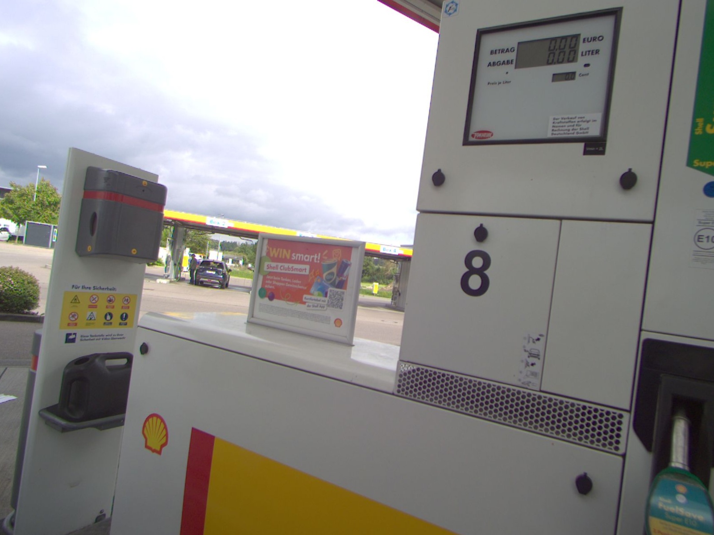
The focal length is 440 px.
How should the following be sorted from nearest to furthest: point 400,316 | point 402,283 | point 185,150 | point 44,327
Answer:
1. point 185,150
2. point 44,327
3. point 400,316
4. point 402,283

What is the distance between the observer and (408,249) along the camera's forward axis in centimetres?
2608

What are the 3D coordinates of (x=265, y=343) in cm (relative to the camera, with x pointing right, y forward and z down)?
(-186, 901, 151)

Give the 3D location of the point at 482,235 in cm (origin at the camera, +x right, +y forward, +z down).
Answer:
(929, 3239, -228)

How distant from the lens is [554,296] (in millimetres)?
27046

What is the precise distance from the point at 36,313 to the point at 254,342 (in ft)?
13.8

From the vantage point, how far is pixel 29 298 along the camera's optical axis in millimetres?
8251

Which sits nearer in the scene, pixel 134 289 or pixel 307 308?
pixel 134 289

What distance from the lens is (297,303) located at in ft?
74.8

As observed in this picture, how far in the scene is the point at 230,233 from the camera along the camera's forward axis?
2680cm

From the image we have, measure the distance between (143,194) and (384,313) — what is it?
22511mm

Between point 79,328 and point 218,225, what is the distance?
16.3 metres

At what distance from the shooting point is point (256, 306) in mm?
17921

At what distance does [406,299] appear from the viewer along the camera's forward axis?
28.4 metres

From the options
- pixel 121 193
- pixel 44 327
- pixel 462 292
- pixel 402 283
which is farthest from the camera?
pixel 402 283

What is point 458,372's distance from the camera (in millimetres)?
8987

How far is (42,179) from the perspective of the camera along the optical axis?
4926 centimetres

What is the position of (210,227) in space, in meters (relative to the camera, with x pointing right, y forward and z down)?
(-9.18, 27.85, -2.39)

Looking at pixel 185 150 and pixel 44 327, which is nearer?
pixel 185 150

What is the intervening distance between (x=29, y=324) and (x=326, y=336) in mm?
7050

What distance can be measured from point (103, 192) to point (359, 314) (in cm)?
2051

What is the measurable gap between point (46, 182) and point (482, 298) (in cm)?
4942

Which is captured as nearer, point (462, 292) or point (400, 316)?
point (400, 316)
